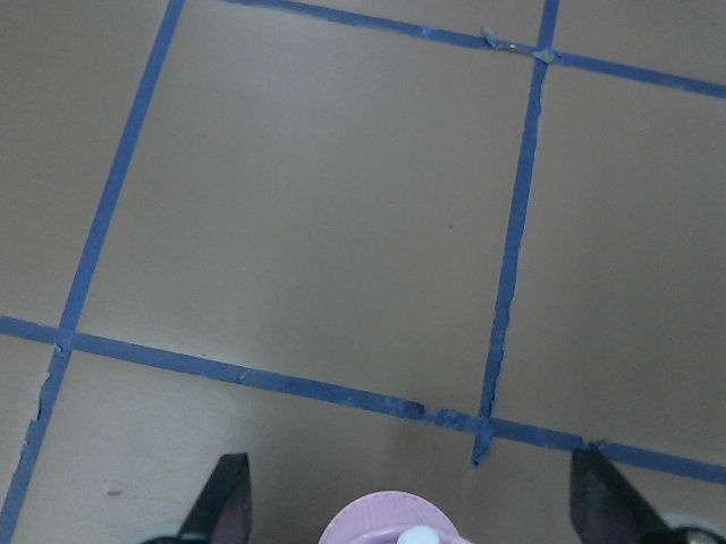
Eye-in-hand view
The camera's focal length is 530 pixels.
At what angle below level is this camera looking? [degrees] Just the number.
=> 77
